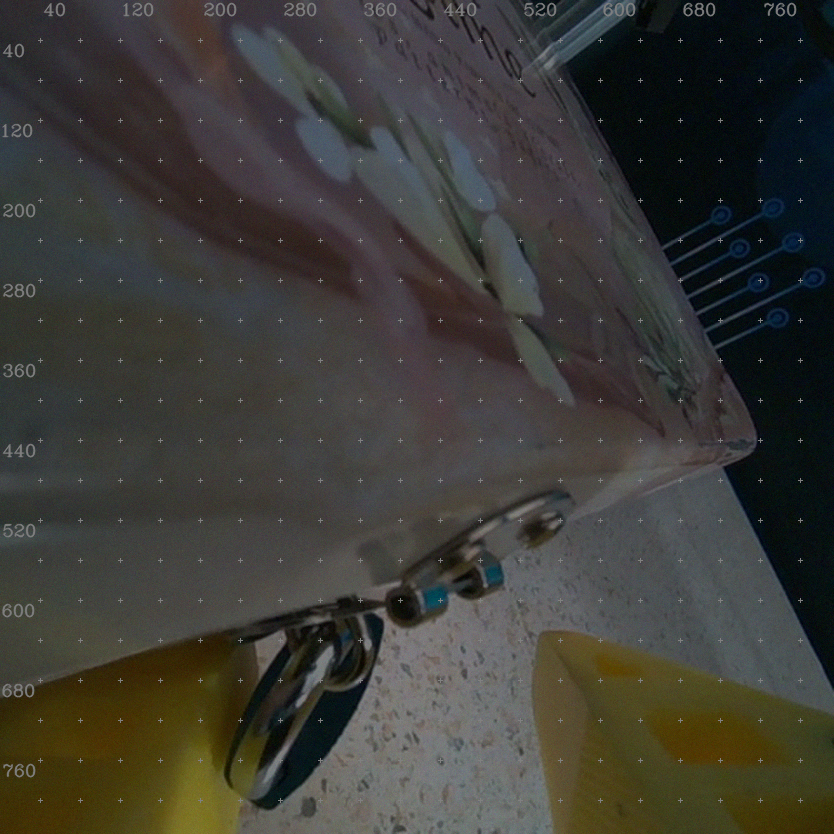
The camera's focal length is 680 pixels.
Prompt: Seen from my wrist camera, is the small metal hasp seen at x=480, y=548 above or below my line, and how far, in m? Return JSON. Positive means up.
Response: {"up_m": 0.024}

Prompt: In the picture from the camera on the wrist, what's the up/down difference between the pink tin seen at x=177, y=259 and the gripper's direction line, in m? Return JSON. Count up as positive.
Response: {"up_m": 0.061}

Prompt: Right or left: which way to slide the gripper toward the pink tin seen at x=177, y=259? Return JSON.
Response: {"answer": "left"}

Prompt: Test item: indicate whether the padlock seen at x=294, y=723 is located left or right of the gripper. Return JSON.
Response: {"answer": "left"}

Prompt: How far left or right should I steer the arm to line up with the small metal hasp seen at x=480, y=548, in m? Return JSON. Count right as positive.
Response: {"right_m": 0.010}

